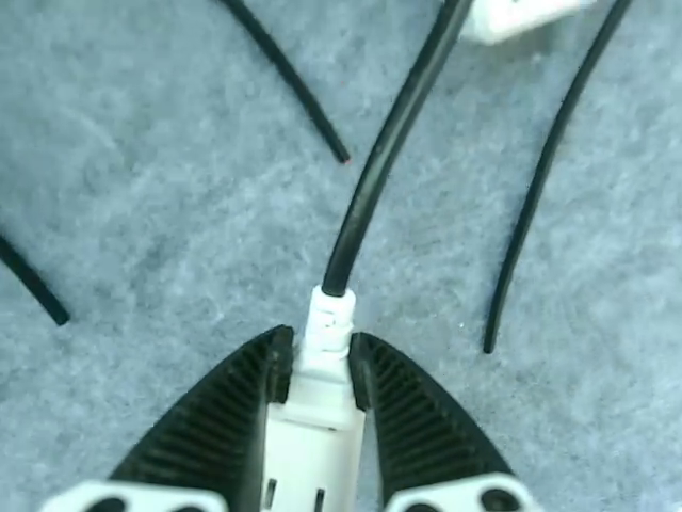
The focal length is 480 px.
The scene depth at the point at <208, 204> is 13 cm.
Comparing the point at <169, 373> with the point at <52, 102>, the nearer to the camera is the point at <52, 102>.
The point at <152, 232> sits 14 cm from the camera.
From the lens, the point at <102, 142> is about 12 cm away.
